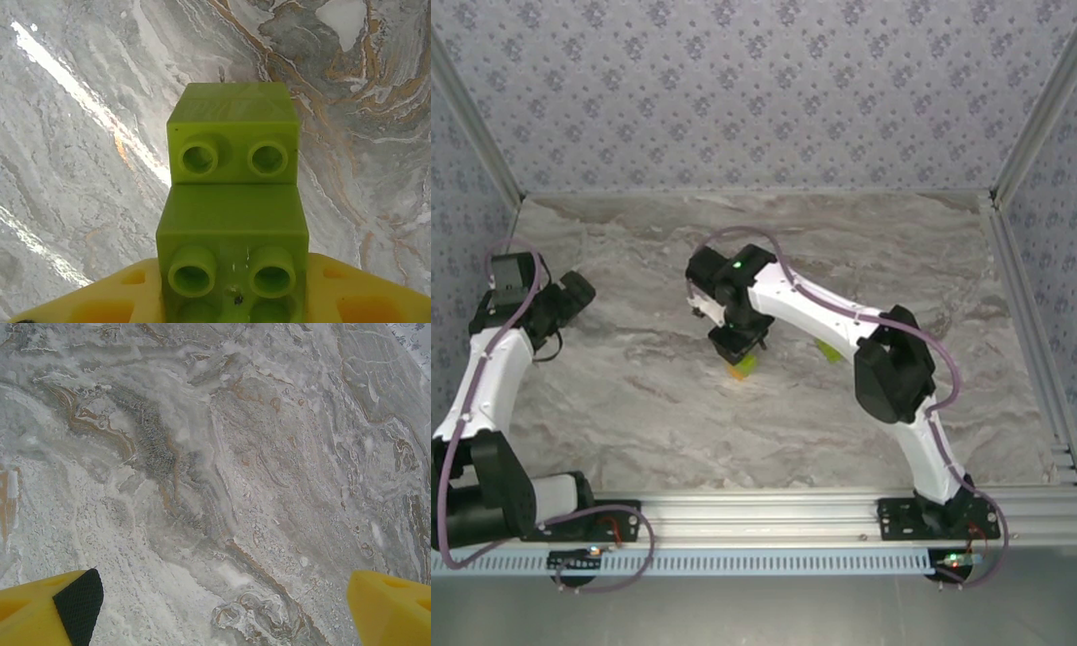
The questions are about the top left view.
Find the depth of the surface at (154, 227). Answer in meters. Depth: 0.197 meters.
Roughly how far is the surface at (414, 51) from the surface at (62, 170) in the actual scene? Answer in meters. Roughly 0.168 meters in a straight line.
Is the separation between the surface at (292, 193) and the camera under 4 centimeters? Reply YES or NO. NO
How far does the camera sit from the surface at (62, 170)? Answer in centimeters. Depth: 18.7 centimeters.
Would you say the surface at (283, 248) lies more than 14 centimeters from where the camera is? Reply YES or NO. NO
